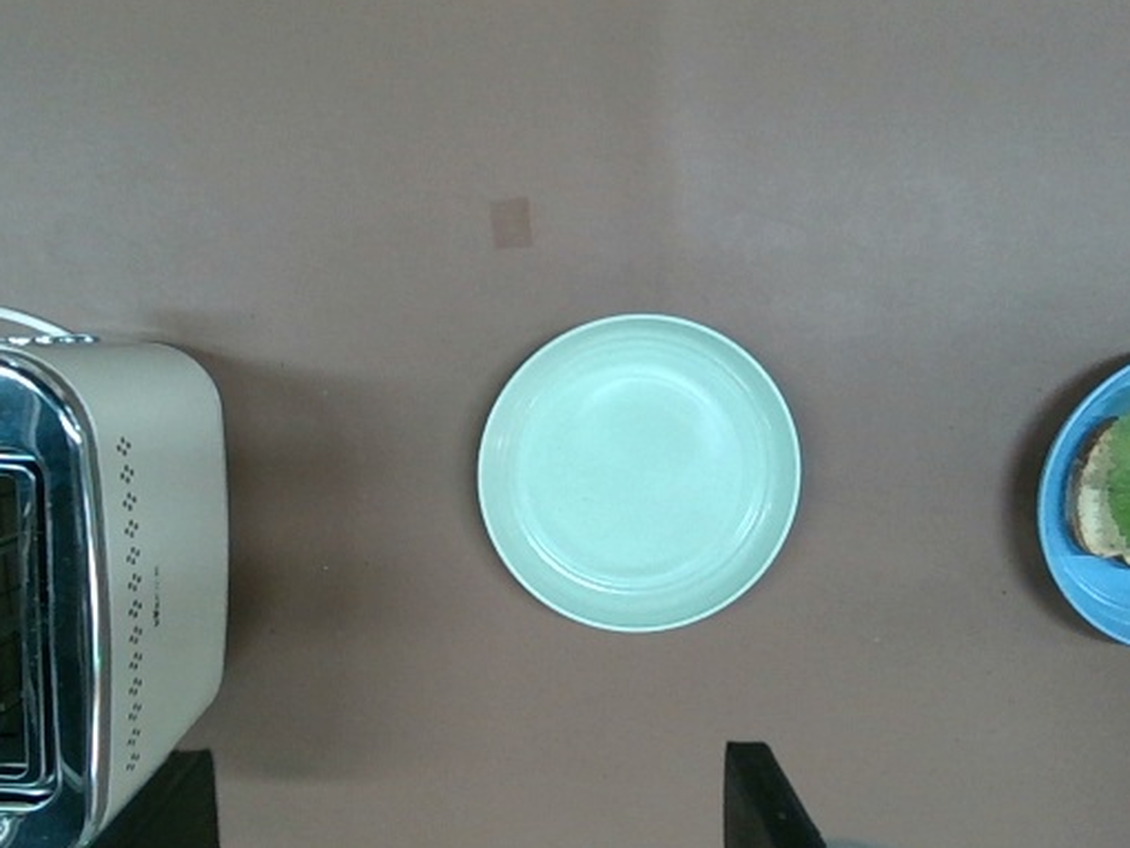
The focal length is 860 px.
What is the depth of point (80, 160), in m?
0.524
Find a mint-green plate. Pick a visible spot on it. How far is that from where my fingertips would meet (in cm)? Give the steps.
Where the fingertips would meet: at (476, 765), depth ≈ 16.4 cm
Mint-green plate: at (639, 472), depth ≈ 54.4 cm
Ahead = object depth - fingertip depth = 54.4 - 16.4 = 38.0 cm
Right of the fingertips ≈ 7.9 cm
Down from the fingertips ≈ -4.2 cm
Distance = √(ahead² + right² + down²) = √(38.0² + 7.9² + (-4.2)²) = 39.0 cm
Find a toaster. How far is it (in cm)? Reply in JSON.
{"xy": [122, 541], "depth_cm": 39.6}
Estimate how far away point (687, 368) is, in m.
0.530
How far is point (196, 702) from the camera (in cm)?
50.4
